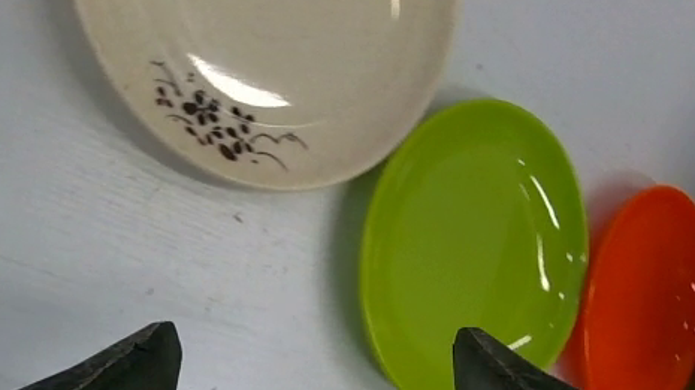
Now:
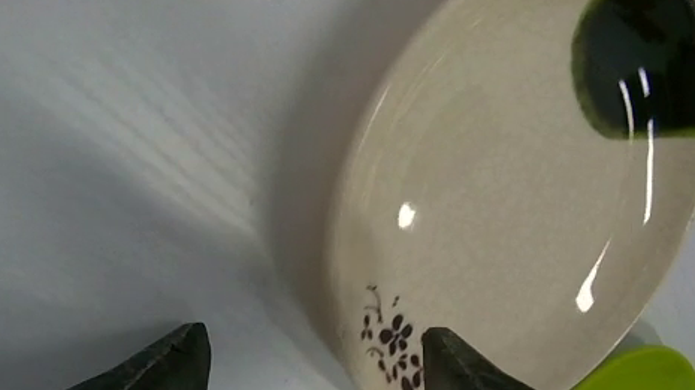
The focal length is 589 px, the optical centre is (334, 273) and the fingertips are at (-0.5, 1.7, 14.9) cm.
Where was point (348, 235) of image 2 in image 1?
[100, 8]
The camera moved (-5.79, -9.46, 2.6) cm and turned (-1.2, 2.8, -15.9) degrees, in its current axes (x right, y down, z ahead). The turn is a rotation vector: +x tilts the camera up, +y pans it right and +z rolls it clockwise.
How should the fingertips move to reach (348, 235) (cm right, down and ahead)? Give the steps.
Match in image 1: (100, 8)
Lens distortion: small
With the camera's turn undone = (100, 8) rotated by (1.2, -2.8, 15.9) degrees = (150, -72)
Shift in y = -72 - 235 = -307 px
Pixels from centre = -72 - 273 = -345 px
Depth = (focal length × move down - pixels from centre × move ahead) / shift = (589 × (-9.46) - (-345) × 2.6) / (-307) = (-5571.94 - (-897)) / (-307) = -4674.94 / (-307) = 15.2 cm
Right of the camera = (x - centre x) × depth / focal length = (348 - 334) × 15.2 / 589 = 0.4 cm
Down from the camera = (y - centre y) × depth / focal length = (235 - 273) × 15.2 / 589 = -1.0 cm
Offset = (right, down, depth) - fingertips = (0.4, -1.0, 15.2) - (-0.5, 1.7, 14.9) = (0.9, -2.7, 0.3) cm
Between the fingers? no
